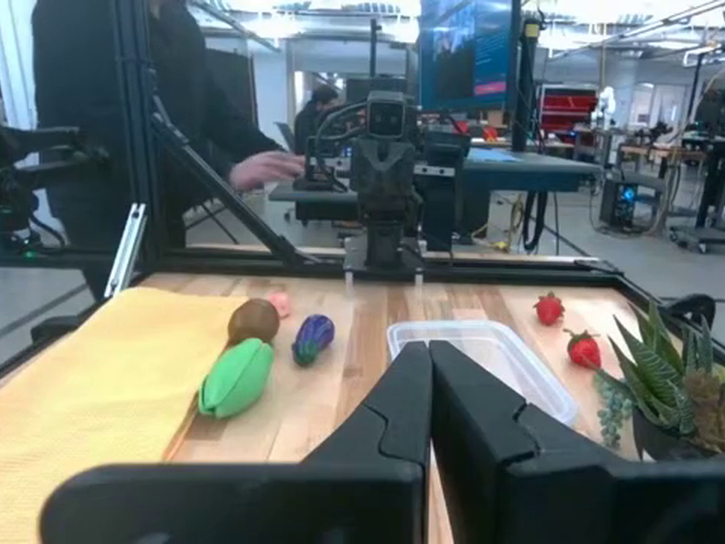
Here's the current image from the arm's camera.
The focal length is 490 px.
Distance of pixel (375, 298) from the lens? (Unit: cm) Roughly 69.2 centimeters from the viewpoint.
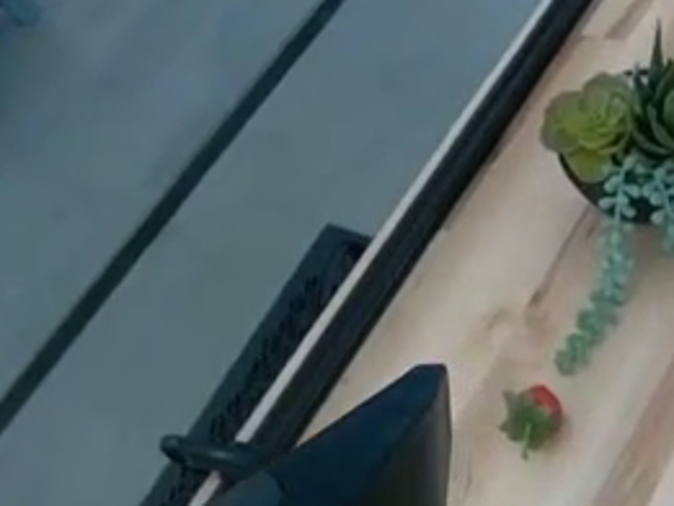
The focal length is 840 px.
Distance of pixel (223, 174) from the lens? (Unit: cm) Roughly 208.3 centimeters from the viewpoint.
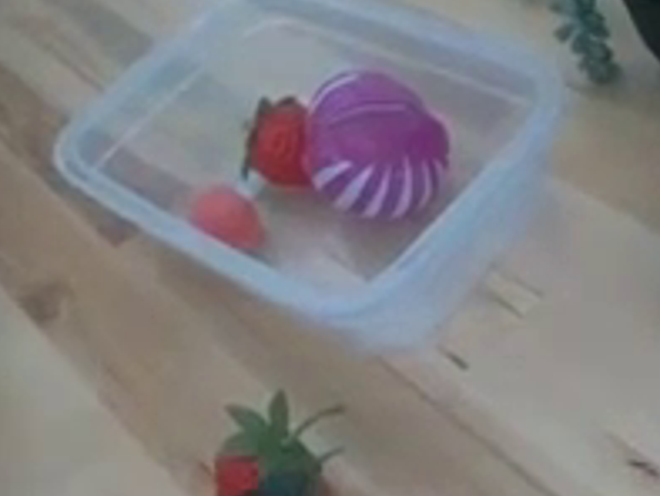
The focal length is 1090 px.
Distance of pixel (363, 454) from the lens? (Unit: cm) Roughly 35.0 centimeters from the viewpoint.
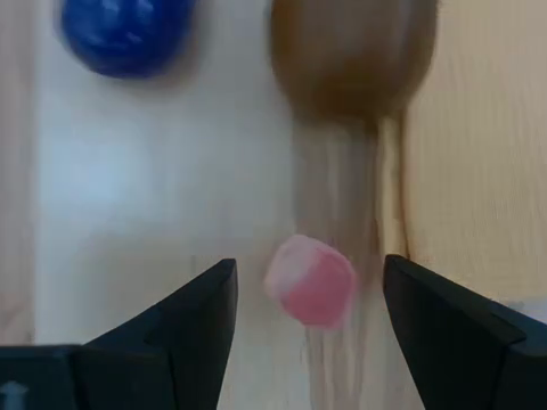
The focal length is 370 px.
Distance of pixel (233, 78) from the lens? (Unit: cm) Roughly 13.4 centimeters from the viewpoint.
